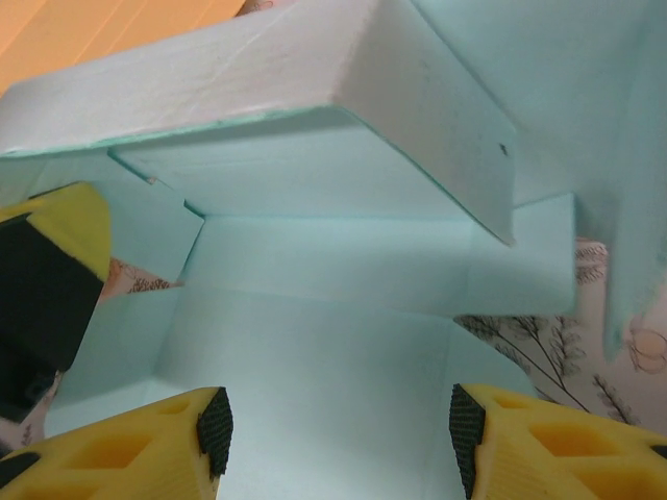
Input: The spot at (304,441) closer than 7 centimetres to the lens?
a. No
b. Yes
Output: a.
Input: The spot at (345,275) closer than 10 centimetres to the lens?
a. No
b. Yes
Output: a.
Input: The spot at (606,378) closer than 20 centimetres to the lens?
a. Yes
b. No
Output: a.
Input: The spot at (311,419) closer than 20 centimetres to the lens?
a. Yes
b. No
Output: a.
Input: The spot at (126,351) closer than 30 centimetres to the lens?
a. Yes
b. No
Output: a.
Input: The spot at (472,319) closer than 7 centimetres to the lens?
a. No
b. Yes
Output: a.
